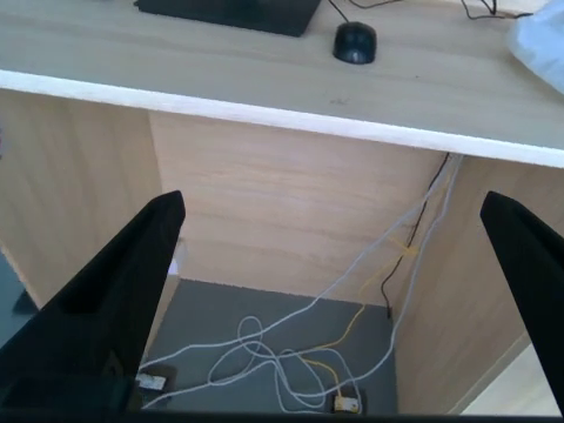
### How far back from the lens is the surface at (146, 381) in cm? Answer in JSON.
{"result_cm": 110.0}

### How far is the surface at (297, 140) from me, looking through this camera in cm? Answer in JSON.
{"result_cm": 90.3}

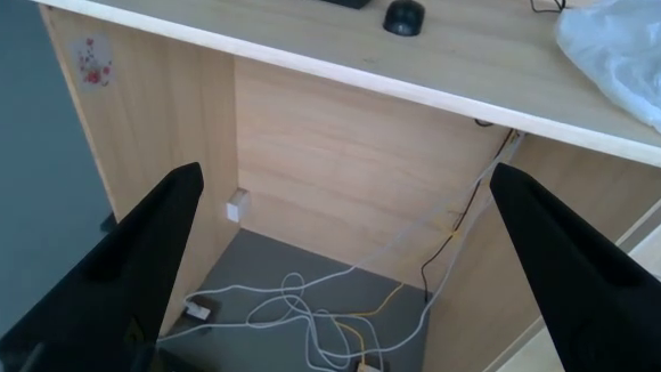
### How far back from the lens is the surface at (492, 305) in cm? Answer in JSON.
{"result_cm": 75.6}

### How far is the surface at (291, 63) from me, looking through this camera in cm? Answer in JSON.
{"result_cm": 38.2}

